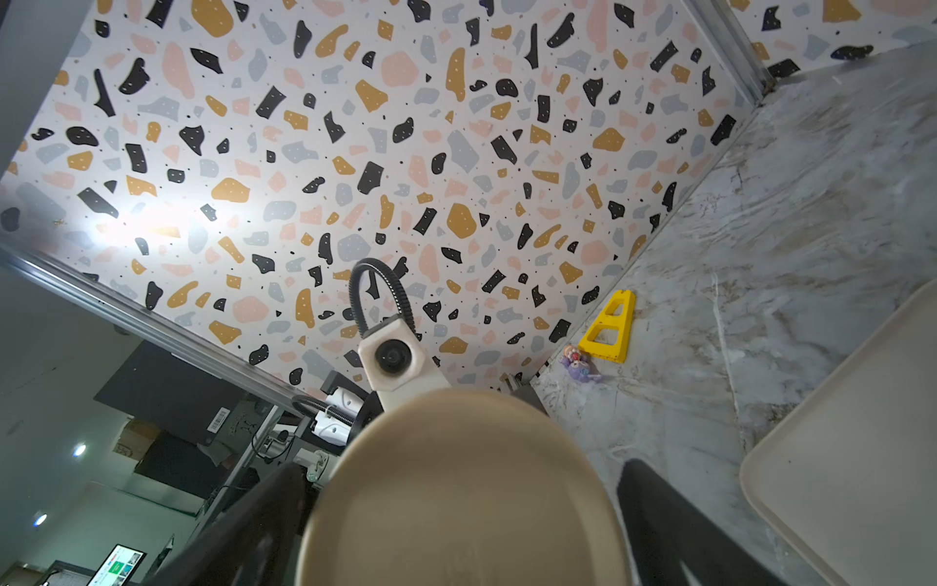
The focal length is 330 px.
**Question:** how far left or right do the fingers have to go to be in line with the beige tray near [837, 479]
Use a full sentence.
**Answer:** Seen from the wrist camera, the beige tray near [837, 479] is offset from the fingertips by 32.2 cm to the right.

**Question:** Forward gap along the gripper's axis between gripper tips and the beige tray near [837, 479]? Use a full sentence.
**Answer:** Ignoring sideways offset, the beige tray near [837, 479] is ahead of the fingertips along the approach axis by 12.4 cm.

